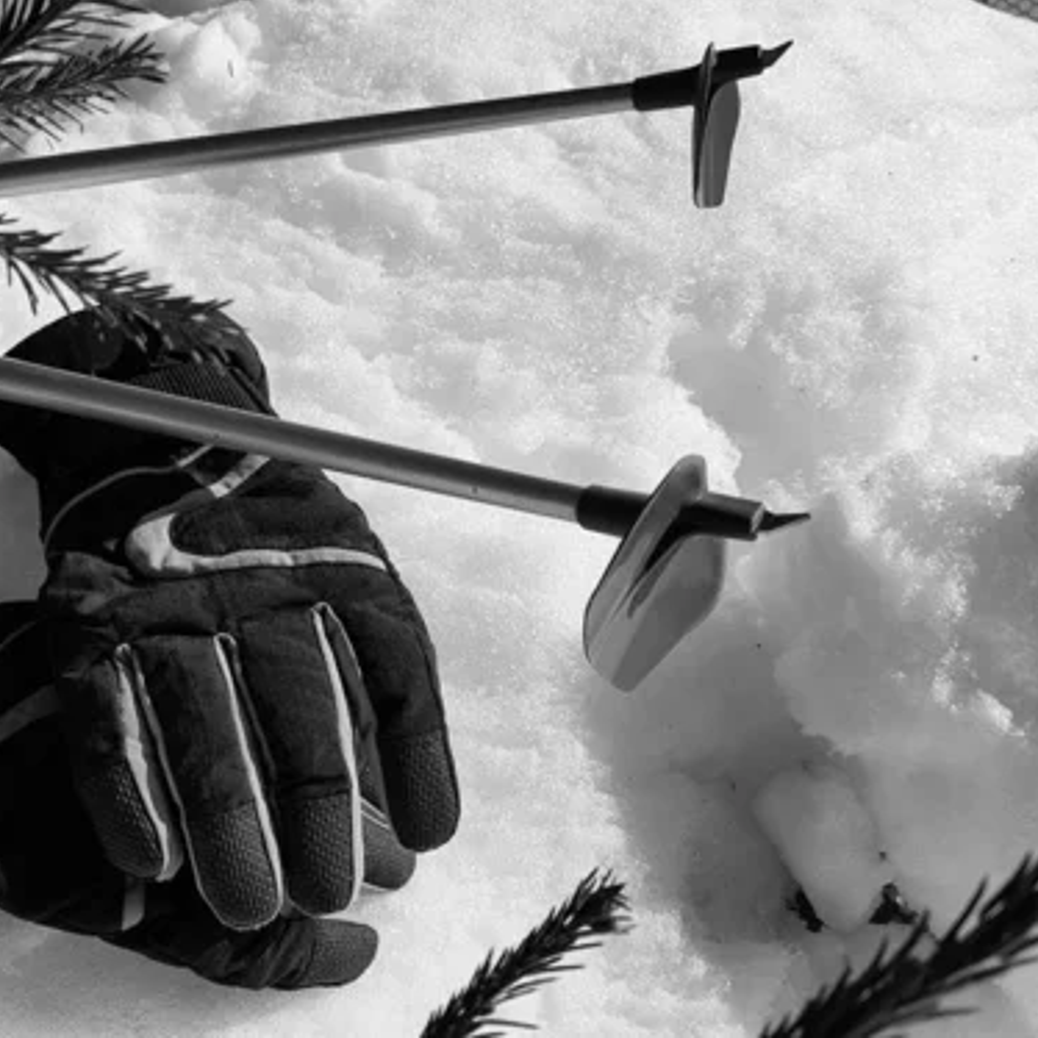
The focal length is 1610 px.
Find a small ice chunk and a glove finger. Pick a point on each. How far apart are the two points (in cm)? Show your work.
Small ice chunk: pixel (825, 842), depth ≈ 69.0 cm
Glove finger: pixel (306, 750), depth ≈ 62.0 cm
Offset in the image plane ≈ 22.5 cm
Depth offset = 69.0 - 62.0 = 7.0 cm
Straight-line distance = sqrt(offset in the image plane^2 + depth offset^2) = sqrt(22.5^2 + 7.0^2) = 23.6 cm
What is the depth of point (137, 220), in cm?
91.4
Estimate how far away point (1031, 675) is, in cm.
66.6
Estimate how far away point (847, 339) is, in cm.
85.1
